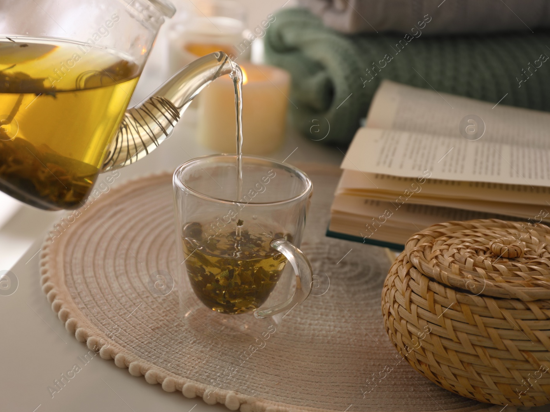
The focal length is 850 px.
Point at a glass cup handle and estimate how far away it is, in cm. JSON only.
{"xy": [299, 278], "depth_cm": 45.5}
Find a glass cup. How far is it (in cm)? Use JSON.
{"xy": [241, 240], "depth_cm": 47.7}
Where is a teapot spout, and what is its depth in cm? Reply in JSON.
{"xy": [163, 110], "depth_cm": 49.5}
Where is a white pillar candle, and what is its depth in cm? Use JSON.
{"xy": [254, 111], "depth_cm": 69.9}
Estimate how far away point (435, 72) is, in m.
0.708
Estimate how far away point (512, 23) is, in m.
0.725
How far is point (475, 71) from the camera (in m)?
0.707
